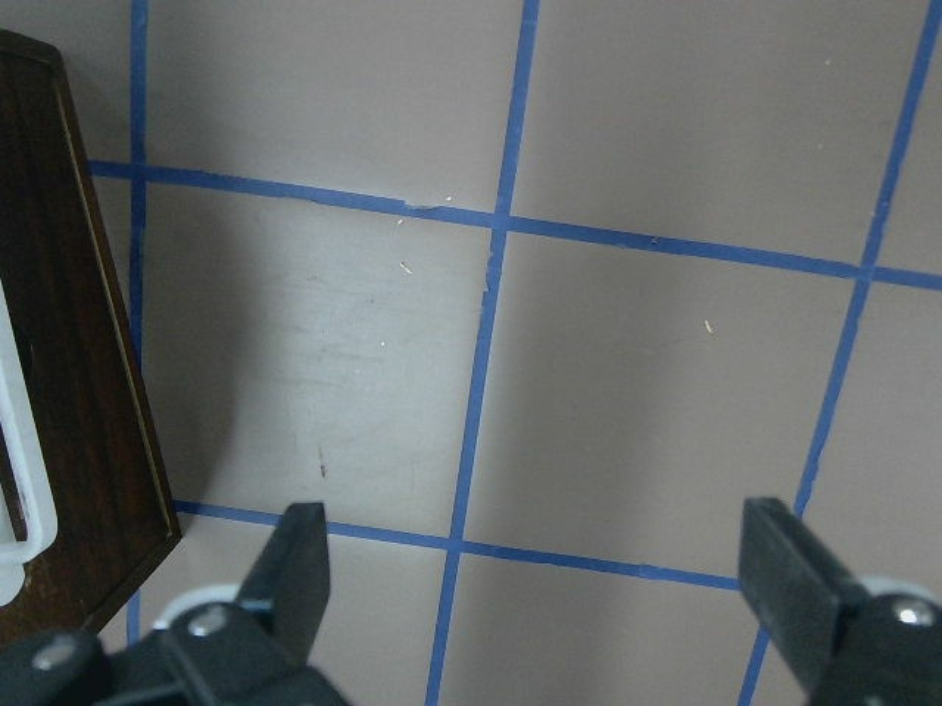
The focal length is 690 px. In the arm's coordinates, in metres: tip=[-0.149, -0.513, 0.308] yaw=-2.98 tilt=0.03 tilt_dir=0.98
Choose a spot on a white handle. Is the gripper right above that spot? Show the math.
White handle: pixel (18, 422)
Going straight down, the gripper lands at: (519, 305)
Gap right in the picture ~ -0.230 m
Gap up in the picture ~ -0.026 m
Picture right, in the arm's axes = (cos(yaw), sin(yaw)) = (cos(-2.98), sin(-2.98)) = (-0.987, -0.161)
Picture up, in the arm's axes = (-sin(yaw), cos(yaw)) = (0.161, -0.987)
Move = gap right * picture right + gap up * picture up = -0.230 * (-0.987, -0.161) + (-0.026) * (0.161, -0.987) = (0.223, 0.063) m
Target = tip + move = (-0.149, -0.513) + (0.223, 0.063) = (0.074, -0.450) m
Distance to move = sqrt(0.223**2 + 0.063**2) = 0.232 m
Lined up (within 0.02 m)? 0.232 >= 0.02, so no
